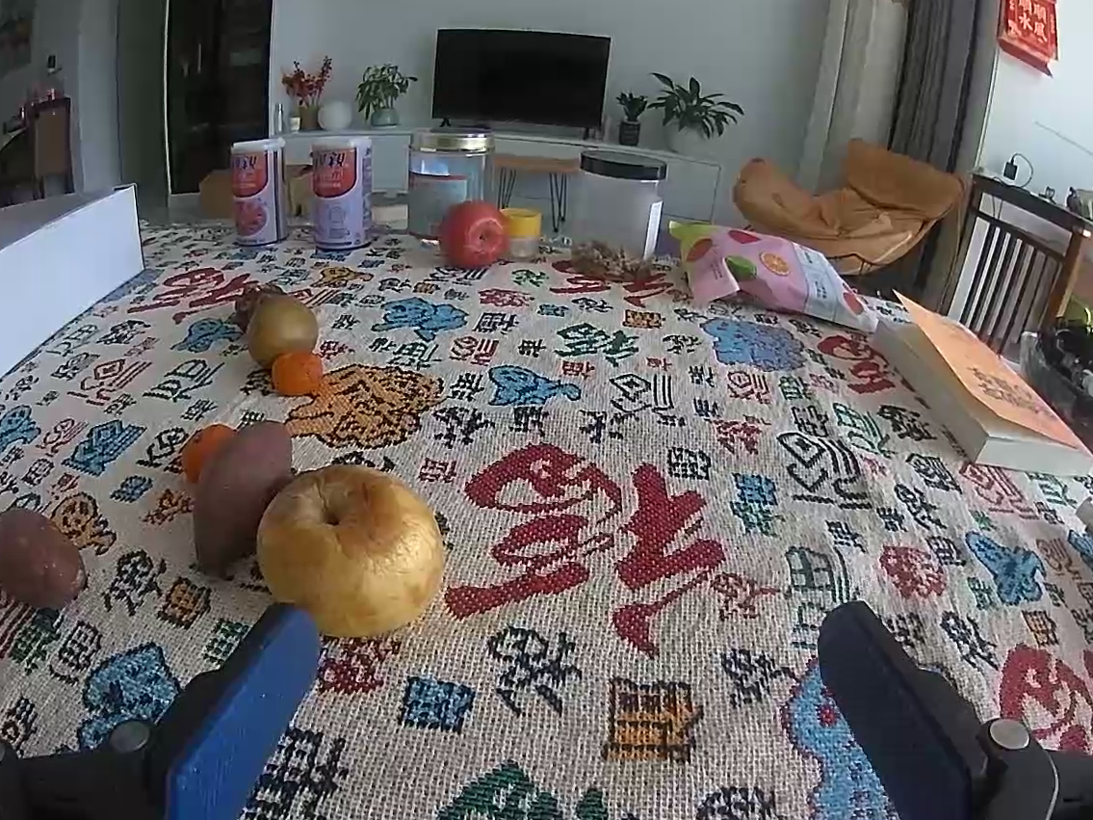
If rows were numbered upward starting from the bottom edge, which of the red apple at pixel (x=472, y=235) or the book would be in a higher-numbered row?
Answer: the red apple
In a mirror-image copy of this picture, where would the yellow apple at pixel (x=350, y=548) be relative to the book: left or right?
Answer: right
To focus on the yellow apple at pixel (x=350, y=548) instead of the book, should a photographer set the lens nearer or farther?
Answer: nearer
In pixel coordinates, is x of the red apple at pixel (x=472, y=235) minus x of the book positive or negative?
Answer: negative
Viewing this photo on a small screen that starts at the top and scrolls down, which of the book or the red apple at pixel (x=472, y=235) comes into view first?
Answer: the red apple
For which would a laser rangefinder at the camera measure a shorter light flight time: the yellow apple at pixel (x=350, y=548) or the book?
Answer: the yellow apple
